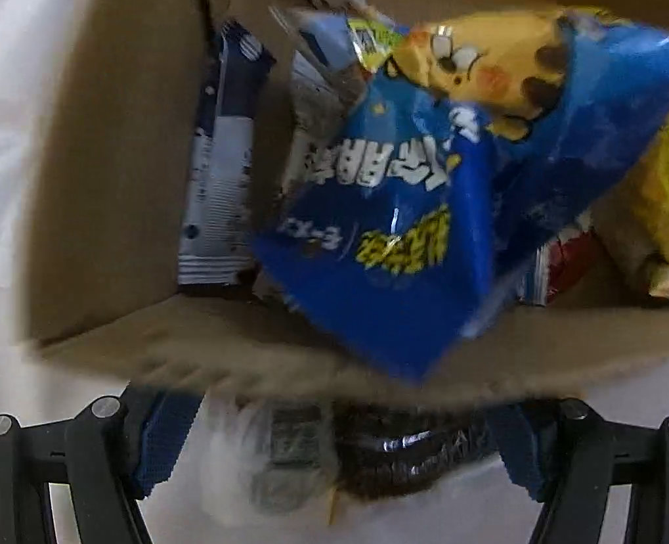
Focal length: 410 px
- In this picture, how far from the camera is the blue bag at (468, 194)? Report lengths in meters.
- 0.056 m
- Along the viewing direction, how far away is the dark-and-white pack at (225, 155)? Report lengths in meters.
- 0.120 m
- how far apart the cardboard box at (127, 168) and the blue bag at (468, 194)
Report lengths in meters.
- 0.059 m
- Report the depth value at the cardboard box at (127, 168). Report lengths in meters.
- 0.066 m
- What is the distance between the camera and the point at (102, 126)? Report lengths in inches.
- 2.0 in
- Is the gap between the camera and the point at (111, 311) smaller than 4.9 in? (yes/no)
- Yes
